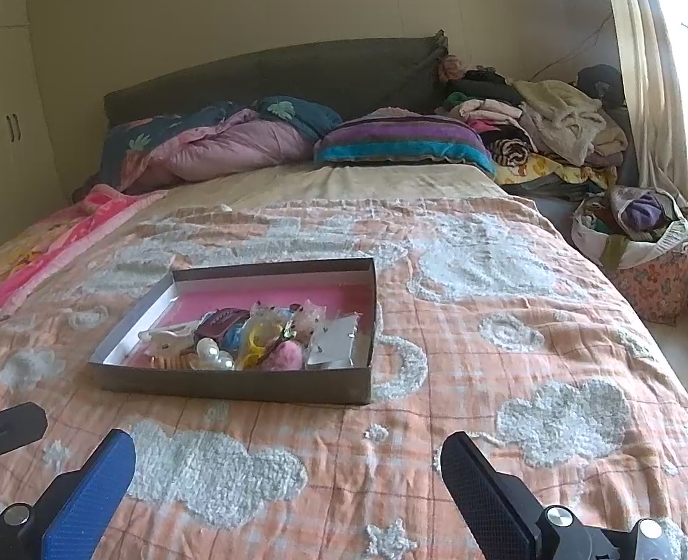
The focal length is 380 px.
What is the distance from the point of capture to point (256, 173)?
1385 millimetres

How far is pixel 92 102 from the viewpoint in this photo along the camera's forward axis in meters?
2.108

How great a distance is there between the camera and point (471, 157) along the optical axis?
48.93 inches

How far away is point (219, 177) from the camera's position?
56.43 inches

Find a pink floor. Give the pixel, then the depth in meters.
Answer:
(199, 300), 0.508 meters

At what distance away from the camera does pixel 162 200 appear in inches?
48.38

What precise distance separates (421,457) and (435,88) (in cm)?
208.9

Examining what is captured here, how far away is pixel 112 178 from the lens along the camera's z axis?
1.332 metres

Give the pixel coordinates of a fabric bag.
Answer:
(643,240)

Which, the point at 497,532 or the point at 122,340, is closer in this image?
the point at 497,532

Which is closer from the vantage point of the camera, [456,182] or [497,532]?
[497,532]

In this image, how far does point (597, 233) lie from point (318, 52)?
1.714m

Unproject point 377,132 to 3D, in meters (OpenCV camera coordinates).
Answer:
(0.130, -0.519, 1.266)

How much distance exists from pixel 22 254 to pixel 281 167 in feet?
3.319

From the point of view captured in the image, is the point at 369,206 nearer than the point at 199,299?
No

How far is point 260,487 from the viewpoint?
25.0 centimetres

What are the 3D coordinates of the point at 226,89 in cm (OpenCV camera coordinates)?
(-64.7, -115.3, 198.0)

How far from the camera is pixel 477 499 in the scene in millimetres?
85

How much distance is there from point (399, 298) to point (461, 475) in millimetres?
378
